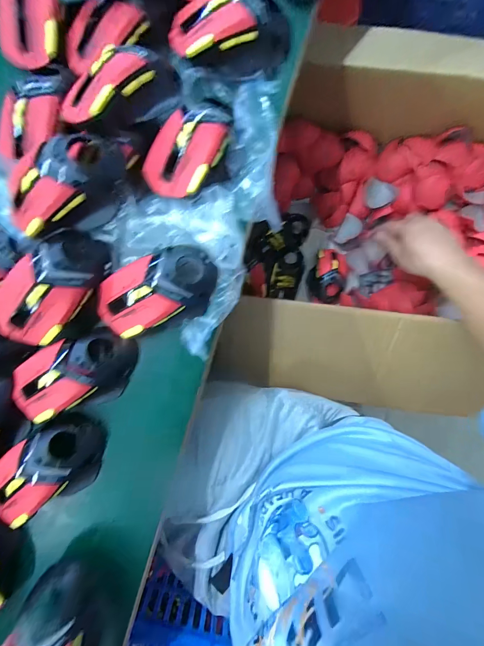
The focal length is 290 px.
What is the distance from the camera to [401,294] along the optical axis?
0.56 m

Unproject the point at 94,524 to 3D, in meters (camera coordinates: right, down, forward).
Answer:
(-0.157, 0.215, 0.313)

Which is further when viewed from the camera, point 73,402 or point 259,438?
point 259,438

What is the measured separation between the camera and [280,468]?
0.38 metres

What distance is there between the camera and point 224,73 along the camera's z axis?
30.6 centimetres

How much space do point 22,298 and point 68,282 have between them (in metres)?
0.04

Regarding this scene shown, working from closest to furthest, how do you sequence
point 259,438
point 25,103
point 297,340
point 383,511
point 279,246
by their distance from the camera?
point 383,511, point 25,103, point 259,438, point 297,340, point 279,246

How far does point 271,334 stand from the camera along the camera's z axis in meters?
0.46

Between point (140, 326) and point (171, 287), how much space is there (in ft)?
0.17

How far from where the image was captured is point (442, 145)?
1.735 ft

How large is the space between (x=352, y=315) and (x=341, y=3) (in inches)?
25.10

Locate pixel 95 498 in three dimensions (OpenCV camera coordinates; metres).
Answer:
(-0.155, 0.186, 0.309)

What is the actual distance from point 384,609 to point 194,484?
0.857ft

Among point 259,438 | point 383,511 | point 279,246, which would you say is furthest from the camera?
point 279,246

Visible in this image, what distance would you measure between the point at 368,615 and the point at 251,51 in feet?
1.56

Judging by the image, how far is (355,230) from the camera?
593mm

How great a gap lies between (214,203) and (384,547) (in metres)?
0.31

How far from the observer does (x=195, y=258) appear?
0.28 meters

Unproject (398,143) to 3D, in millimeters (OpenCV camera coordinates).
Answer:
(290, -333, 541)

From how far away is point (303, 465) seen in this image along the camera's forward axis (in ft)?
1.24

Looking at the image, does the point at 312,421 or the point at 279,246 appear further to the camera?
the point at 279,246

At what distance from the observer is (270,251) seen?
617 mm

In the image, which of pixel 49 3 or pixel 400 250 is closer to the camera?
pixel 49 3
